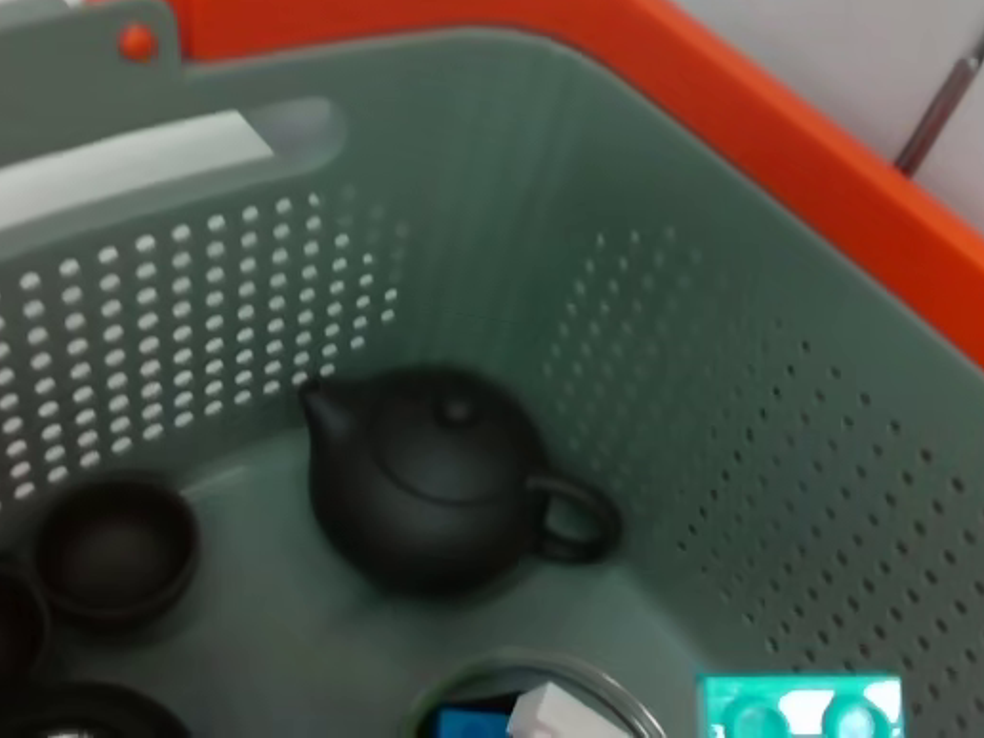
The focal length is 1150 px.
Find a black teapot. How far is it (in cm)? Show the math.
Location: (433, 481)
Endpoints: (449, 370), (474, 588)
Span in pixels = sqrt((474 - 449)^2 + (588 - 370)^2) = 219 px
Real span ≈ 7.2 cm
Depth = focal length * real span / span in pixels = 1150 * 7.2 / 219 = 37.8 cm
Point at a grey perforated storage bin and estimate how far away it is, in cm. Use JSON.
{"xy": [540, 189], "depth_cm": 36.4}
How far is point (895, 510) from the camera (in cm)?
31.0
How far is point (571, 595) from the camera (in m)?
0.402
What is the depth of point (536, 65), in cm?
33.7
